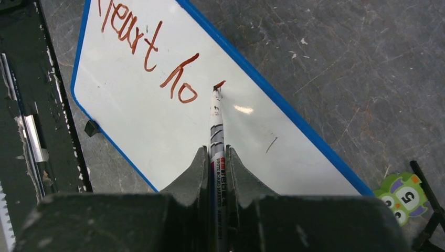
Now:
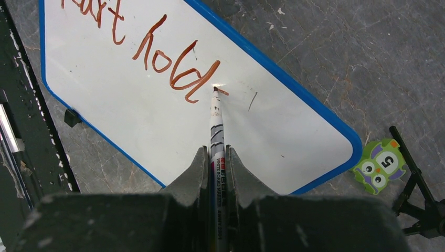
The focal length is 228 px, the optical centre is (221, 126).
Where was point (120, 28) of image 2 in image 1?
[152, 58]
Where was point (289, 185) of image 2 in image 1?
hidden
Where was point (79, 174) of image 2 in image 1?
[97, 188]
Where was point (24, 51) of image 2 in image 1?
[58, 67]
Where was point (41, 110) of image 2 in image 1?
[67, 123]
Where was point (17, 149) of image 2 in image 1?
[41, 159]
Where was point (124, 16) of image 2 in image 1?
[158, 47]
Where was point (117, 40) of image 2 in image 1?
[148, 67]
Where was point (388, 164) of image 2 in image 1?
[409, 199]
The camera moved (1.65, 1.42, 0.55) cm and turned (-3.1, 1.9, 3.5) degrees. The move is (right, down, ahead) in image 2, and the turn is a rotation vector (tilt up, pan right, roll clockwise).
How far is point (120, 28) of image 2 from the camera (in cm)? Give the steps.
Match in image 1: (152, 58)
Lens distortion: small
Without the rotation = (152, 58) rotated by (3.1, -1.9, -3.5) degrees = (138, 48)
Parallax in y = 48 − 28 = 20 px
Pixels from centre = 48 − 126 = -78 px
Depth = (focal length × move down − pixels from centre × move ahead) / parallax = (228 × 1.42 − (-78) × 0.55) / 20 = (323.76 − (-42.9)) / 20 = 366.66 / 20 = 18.3 cm
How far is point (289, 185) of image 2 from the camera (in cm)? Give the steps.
Match in image 1: hidden, so can't triangulate
Estimated depth ≈ 19.1 cm
